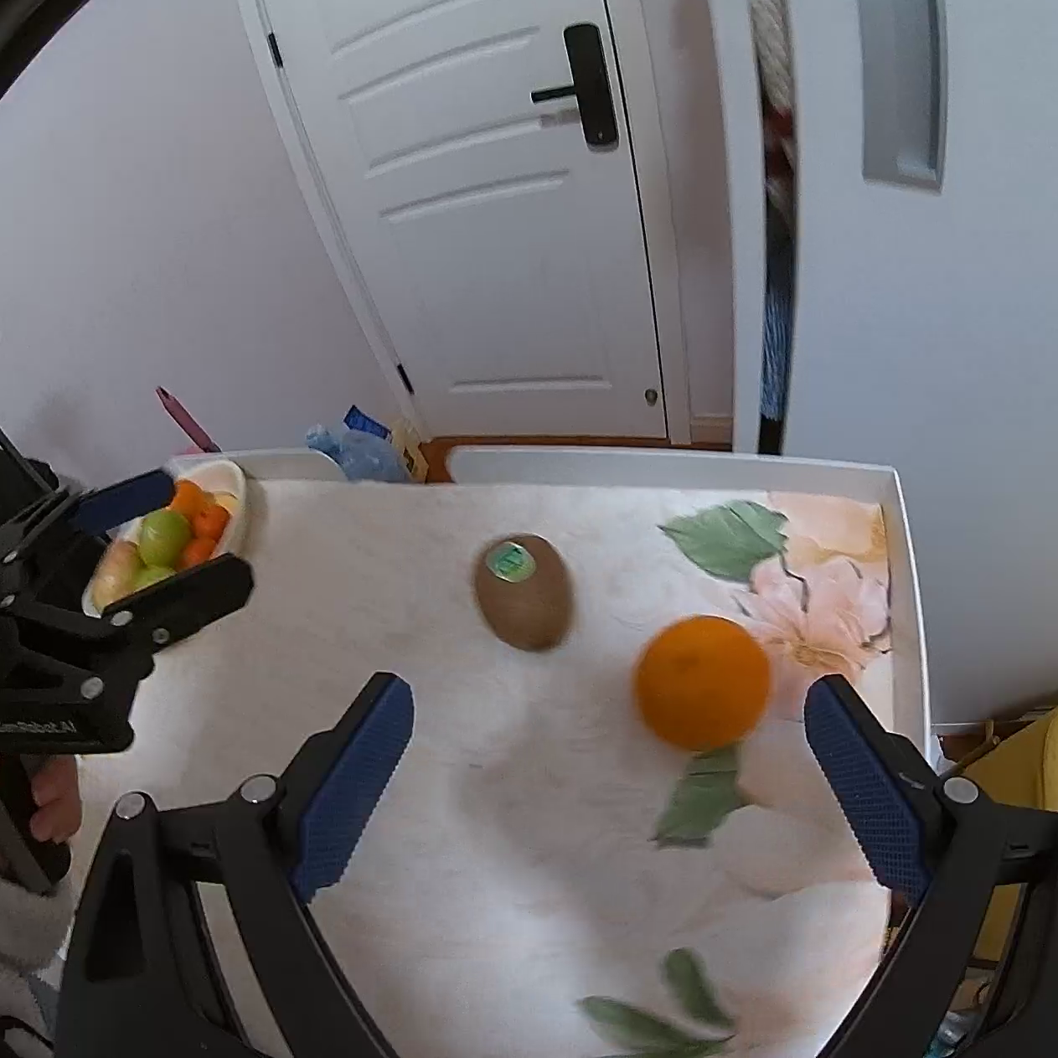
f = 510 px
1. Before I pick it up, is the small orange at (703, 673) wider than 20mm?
Yep
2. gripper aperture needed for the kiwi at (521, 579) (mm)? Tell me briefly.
Maybe 46mm.
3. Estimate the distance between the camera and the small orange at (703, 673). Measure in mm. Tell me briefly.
Estimated at 189mm.
